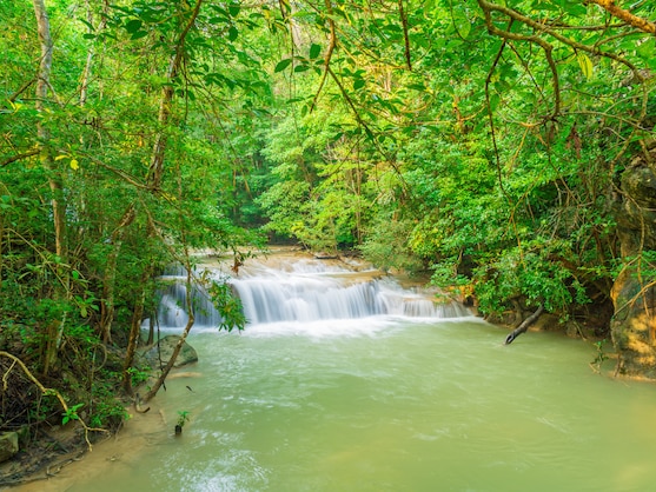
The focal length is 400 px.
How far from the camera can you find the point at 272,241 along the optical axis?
22.1 m

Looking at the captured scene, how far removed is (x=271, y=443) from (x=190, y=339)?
4.96m

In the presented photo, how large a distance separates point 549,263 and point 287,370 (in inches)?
186

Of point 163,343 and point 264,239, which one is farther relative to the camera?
point 163,343

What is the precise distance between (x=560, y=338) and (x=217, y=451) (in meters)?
7.55

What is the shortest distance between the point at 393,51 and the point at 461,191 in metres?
3.64

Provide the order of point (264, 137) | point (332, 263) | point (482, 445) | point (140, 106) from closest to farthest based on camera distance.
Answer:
point (140, 106), point (482, 445), point (332, 263), point (264, 137)

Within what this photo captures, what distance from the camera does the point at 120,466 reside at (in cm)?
379

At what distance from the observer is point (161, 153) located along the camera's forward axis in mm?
3494

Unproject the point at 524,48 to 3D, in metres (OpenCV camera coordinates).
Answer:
(1.43, -1.43, 2.91)

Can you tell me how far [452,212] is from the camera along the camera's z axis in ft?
27.5

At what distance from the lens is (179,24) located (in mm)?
1741

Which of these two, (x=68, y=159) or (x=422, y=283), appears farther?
(x=422, y=283)

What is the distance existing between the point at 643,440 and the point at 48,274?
6.49 m

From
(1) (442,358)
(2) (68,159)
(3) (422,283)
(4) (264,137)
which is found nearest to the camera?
(2) (68,159)

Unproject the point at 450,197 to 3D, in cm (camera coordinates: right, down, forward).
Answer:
(267, -107, 874)

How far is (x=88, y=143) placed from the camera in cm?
395

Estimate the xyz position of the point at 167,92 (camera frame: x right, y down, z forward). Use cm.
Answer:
(-147, -141, 368)

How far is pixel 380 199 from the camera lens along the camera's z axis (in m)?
10.2

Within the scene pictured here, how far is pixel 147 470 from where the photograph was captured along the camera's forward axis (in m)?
3.81

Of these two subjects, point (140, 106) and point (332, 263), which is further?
point (332, 263)

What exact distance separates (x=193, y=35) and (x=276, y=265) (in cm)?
1242

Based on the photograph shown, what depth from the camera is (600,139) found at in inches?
216
